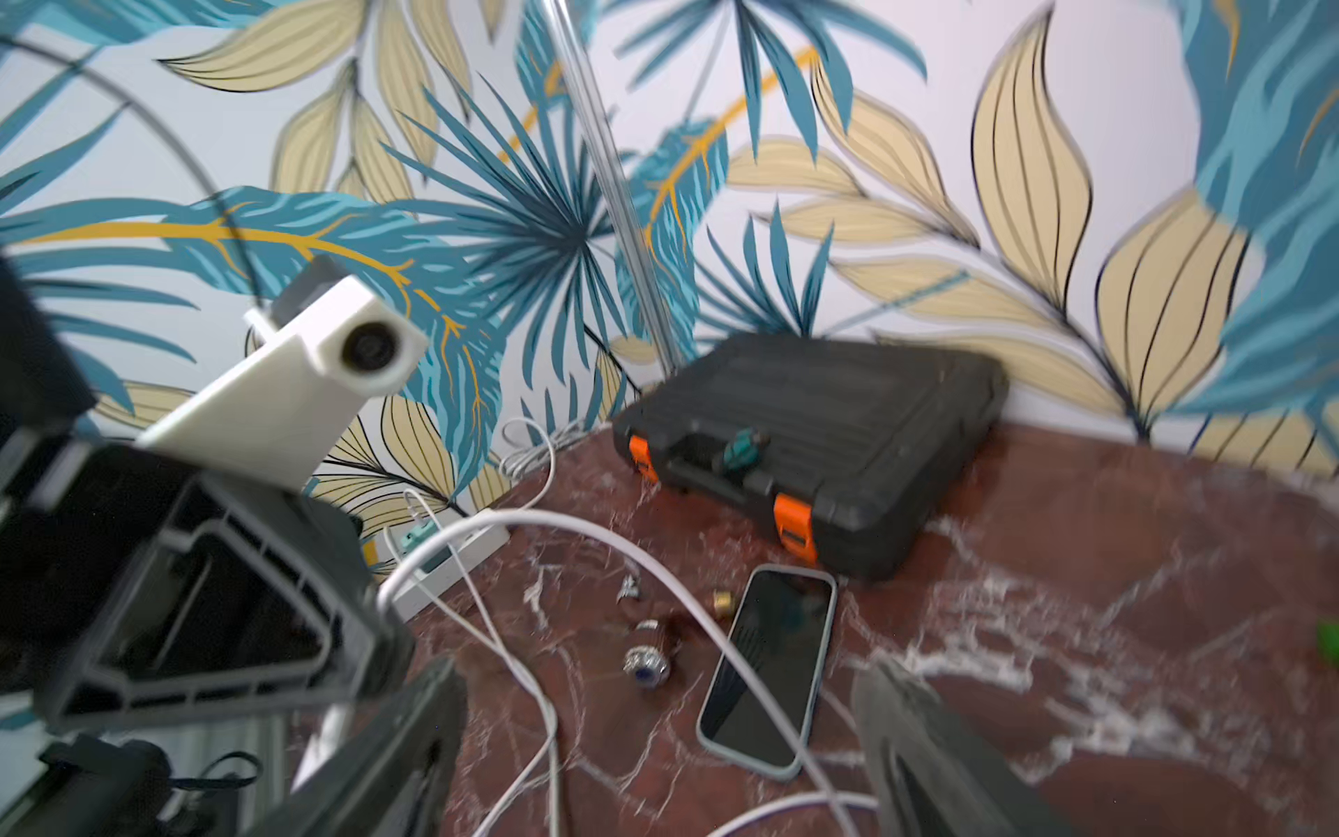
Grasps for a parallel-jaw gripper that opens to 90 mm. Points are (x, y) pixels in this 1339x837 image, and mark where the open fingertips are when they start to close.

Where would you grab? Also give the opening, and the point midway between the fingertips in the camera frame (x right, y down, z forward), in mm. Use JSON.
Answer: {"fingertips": [[720, 450], [787, 467]], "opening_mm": 76, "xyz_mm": [88, 40, 443]}

